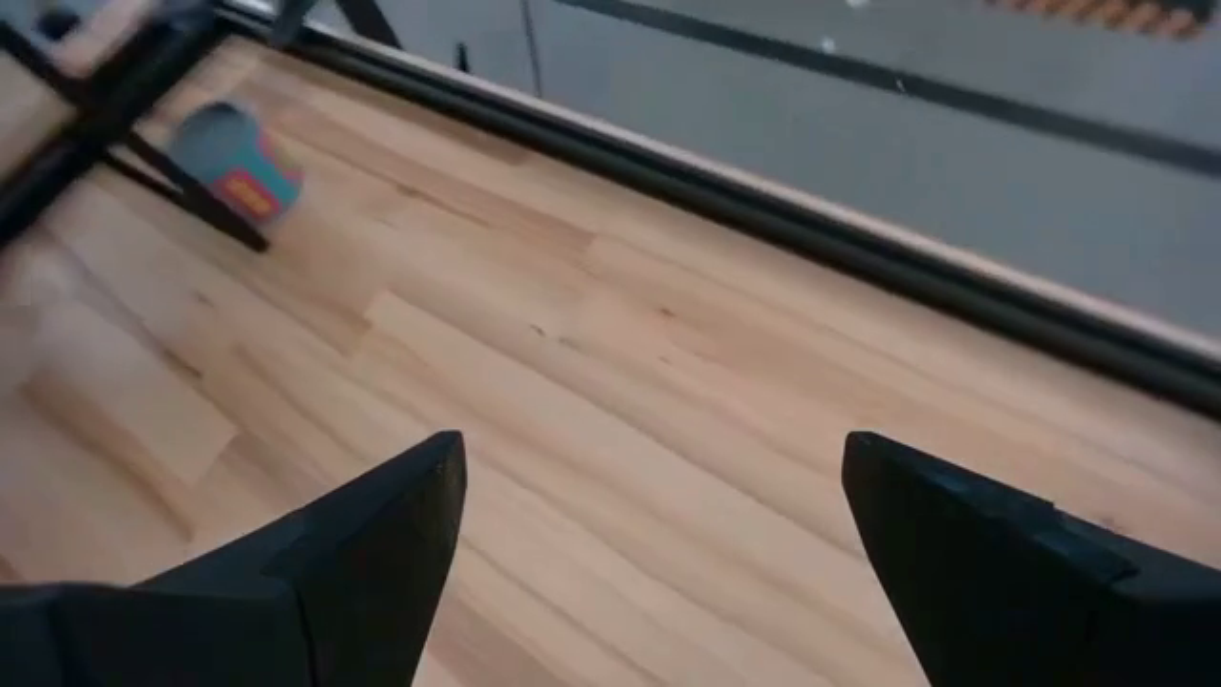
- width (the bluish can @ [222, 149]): 53 millimeters
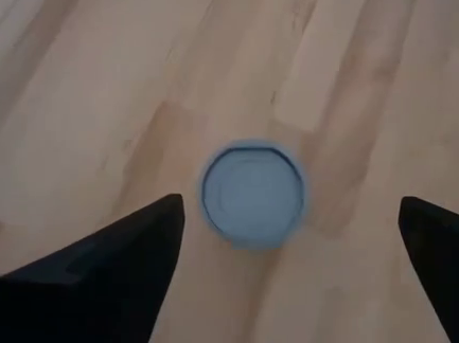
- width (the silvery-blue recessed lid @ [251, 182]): 67 millimeters
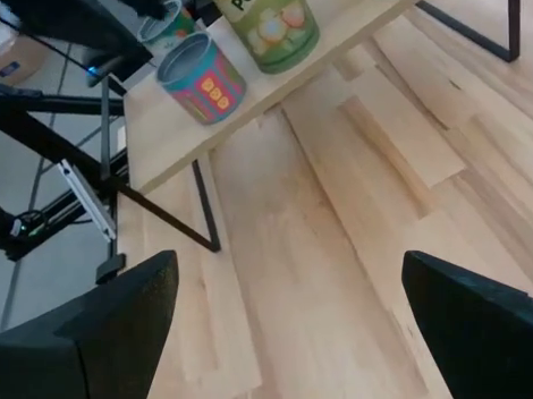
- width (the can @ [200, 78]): 78 millimeters
